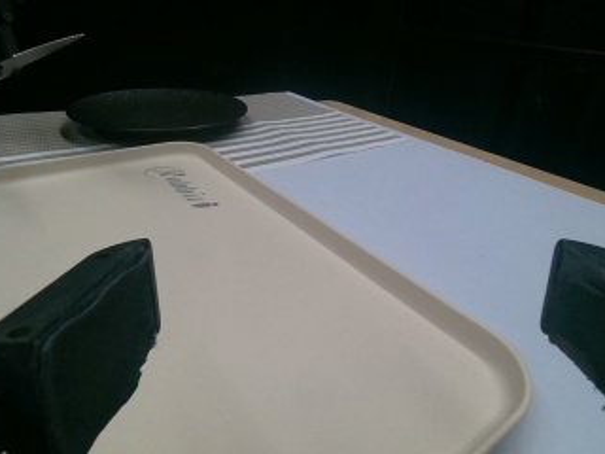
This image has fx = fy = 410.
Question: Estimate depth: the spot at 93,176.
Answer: 36 cm

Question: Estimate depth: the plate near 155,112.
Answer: 54 cm

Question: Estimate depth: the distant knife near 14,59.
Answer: 36 cm

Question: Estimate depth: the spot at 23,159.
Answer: 40 cm

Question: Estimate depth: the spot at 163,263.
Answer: 25 cm

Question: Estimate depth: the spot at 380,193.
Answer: 36 cm

